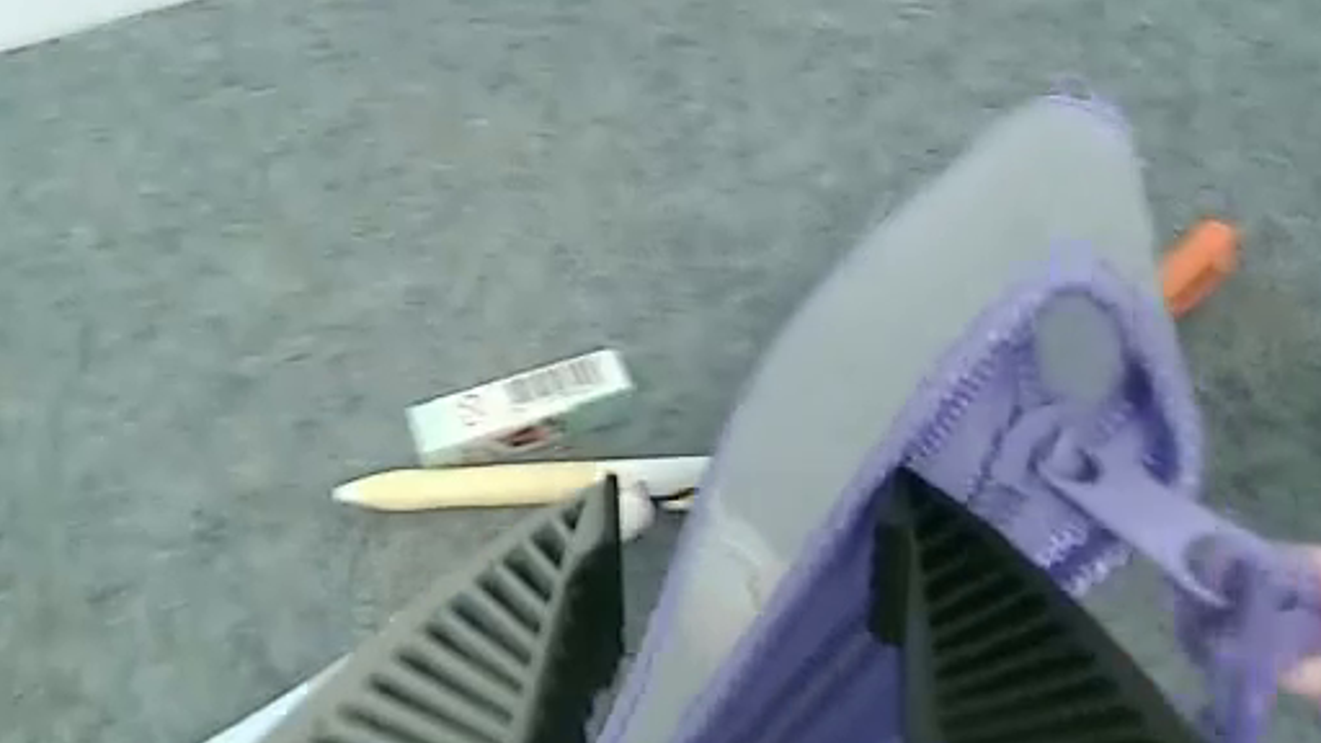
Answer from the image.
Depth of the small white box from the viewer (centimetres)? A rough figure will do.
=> 32 cm
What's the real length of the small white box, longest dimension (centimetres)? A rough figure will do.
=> 6 cm
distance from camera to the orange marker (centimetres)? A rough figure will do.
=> 37 cm
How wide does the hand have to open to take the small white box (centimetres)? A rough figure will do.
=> 2 cm
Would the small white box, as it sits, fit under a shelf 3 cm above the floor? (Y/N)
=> Y
